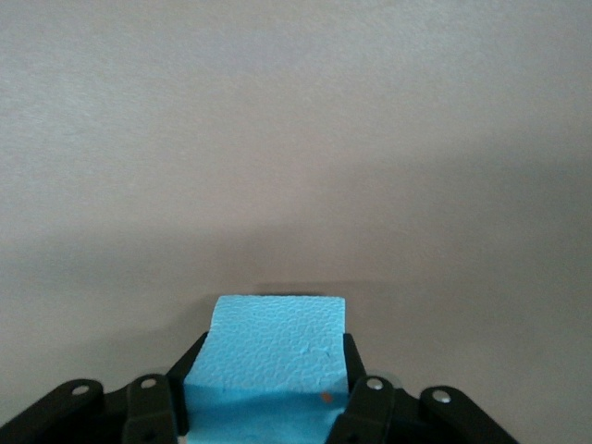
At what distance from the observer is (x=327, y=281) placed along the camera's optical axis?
0.617 feet

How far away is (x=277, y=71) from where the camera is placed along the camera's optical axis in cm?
16.3

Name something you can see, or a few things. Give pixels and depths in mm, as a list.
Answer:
- light blue block (276, 337): 134 mm

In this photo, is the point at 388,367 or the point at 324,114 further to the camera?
the point at 388,367

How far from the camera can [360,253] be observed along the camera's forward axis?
7.27 inches

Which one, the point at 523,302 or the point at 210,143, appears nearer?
the point at 210,143

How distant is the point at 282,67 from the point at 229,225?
0.258ft

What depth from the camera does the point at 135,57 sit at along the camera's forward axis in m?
0.160

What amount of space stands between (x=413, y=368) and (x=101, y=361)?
174 mm

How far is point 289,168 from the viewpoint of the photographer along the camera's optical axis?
174mm

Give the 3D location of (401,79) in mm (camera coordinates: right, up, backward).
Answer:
(48, 68, -165)

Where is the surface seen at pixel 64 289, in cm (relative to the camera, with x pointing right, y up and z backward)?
(-12.2, -3.3, -18.5)

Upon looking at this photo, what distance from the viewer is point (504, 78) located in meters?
0.166

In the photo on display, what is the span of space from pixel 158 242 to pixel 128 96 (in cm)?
7.1

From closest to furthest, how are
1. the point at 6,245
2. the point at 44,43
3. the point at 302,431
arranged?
1. the point at 302,431
2. the point at 44,43
3. the point at 6,245

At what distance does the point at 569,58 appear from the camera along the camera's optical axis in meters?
0.164

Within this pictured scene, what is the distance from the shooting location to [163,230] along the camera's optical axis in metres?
0.179

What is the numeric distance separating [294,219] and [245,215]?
0.080 ft
